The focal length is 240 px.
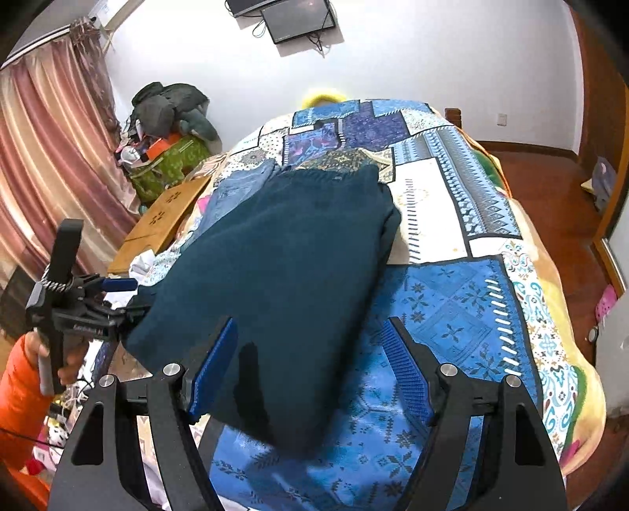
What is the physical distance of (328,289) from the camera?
158 mm

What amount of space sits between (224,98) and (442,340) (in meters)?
1.919

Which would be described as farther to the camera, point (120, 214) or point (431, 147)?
point (120, 214)

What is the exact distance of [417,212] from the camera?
313 millimetres

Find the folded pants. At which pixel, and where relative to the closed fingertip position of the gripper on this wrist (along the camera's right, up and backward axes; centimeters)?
(291, 267), offset (-1.3, 3.1, -4.8)

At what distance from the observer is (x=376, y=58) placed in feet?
3.472

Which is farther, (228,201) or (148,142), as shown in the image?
(148,142)

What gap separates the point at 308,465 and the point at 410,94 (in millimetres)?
1738

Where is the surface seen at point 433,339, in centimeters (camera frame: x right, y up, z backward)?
(10.4, -6.5, -17.5)

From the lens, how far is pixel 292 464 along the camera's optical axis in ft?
0.378

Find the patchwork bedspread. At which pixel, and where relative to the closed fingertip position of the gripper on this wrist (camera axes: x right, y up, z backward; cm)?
[452, 315], offset (12.7, -1.2, -5.5)

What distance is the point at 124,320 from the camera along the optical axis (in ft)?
0.579

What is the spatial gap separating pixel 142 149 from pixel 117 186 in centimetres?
36.4

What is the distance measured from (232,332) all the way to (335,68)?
164.4cm

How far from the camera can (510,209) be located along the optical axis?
241mm

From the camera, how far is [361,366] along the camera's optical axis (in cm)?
16.8

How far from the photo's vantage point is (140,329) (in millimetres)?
173

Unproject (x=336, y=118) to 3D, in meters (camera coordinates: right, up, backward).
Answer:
(0.098, 0.486, -0.727)

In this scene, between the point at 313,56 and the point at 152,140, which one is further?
the point at 152,140
